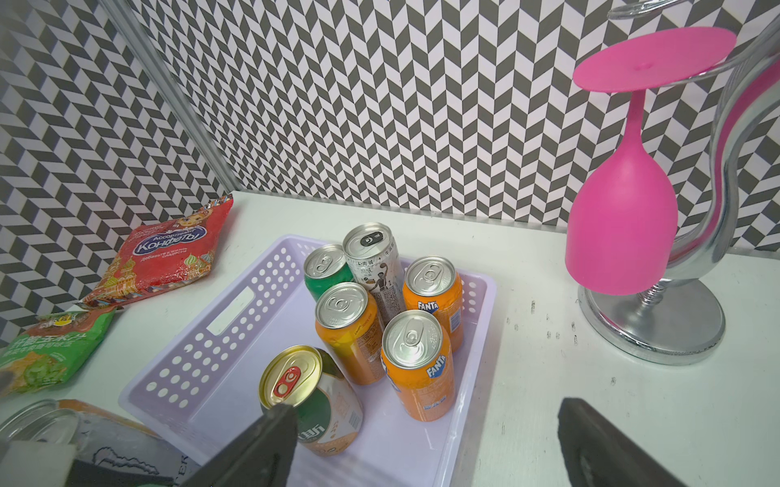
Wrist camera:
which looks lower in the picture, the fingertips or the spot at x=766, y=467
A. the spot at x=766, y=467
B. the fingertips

A

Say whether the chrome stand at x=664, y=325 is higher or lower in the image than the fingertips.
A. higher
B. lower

A

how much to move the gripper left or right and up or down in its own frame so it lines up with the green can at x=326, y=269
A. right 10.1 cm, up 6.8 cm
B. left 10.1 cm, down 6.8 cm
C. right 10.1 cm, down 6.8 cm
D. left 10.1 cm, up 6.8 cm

B

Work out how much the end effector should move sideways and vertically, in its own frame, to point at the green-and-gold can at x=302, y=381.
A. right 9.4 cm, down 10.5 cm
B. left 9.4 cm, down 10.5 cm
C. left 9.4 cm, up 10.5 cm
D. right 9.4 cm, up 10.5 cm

B

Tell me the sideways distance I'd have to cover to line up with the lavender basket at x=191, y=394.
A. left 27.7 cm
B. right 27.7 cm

A

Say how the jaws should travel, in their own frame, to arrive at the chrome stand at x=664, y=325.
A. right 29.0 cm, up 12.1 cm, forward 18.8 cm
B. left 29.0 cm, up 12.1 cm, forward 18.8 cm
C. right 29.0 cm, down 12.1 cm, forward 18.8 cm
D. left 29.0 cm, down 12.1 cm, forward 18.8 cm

C

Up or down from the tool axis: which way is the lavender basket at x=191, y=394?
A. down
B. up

A

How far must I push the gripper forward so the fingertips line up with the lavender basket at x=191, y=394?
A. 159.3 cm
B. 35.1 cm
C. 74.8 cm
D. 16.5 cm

D

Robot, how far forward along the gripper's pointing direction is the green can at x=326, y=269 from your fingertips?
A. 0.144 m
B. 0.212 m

B

